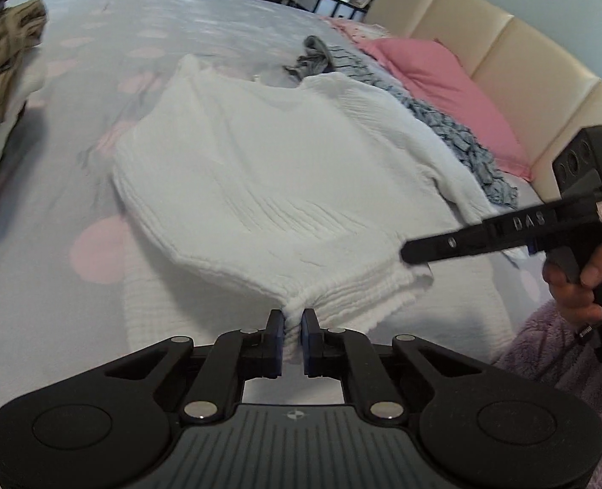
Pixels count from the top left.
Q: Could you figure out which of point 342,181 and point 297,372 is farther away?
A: Between point 342,181 and point 297,372, the more distant from the lens is point 342,181.
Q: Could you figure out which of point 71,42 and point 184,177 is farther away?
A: Between point 71,42 and point 184,177, the more distant from the lens is point 71,42.
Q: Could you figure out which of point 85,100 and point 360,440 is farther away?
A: Between point 85,100 and point 360,440, the more distant from the lens is point 85,100.
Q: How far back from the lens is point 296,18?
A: The camera's distance to point 296,18 comes out to 1161 mm.
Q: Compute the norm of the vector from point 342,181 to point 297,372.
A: Between point 342,181 and point 297,372, the distance is 268 mm.
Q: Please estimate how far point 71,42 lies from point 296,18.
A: Measured point to point, point 71,42 and point 296,18 are 1048 mm apart.
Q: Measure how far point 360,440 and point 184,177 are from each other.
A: Measured point to point, point 360,440 and point 184,177 are 251 mm apart.
